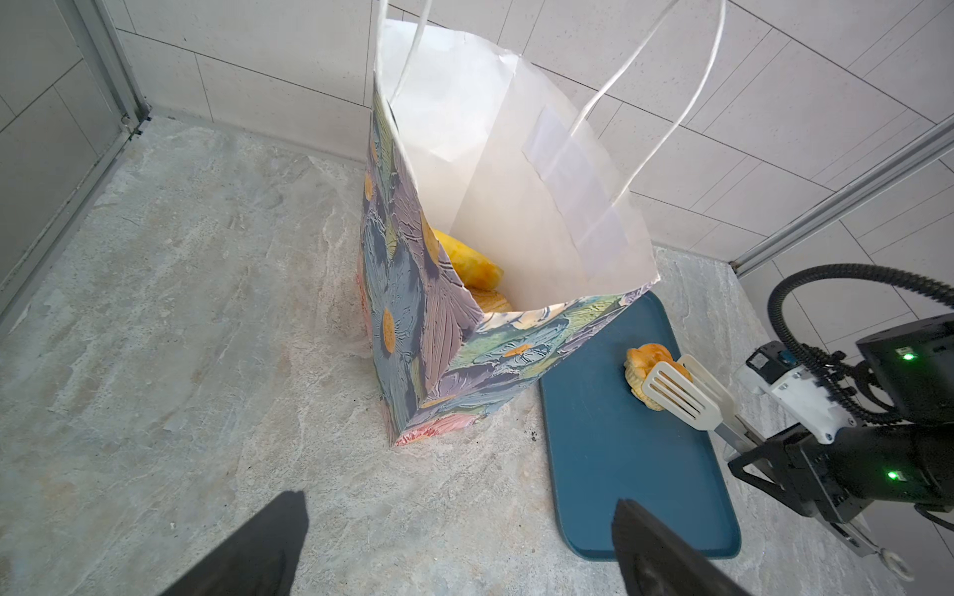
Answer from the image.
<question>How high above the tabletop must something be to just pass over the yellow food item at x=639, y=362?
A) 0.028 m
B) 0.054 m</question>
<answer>B) 0.054 m</answer>
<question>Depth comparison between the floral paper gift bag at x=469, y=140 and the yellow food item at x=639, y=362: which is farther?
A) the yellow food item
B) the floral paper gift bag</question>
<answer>A) the yellow food item</answer>
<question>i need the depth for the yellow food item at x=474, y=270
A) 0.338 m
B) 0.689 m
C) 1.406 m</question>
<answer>A) 0.338 m</answer>
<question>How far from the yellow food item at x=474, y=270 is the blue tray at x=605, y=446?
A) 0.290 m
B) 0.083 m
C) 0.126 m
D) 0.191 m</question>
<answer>A) 0.290 m</answer>
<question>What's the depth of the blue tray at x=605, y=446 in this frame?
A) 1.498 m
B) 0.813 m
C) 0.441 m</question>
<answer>C) 0.441 m</answer>
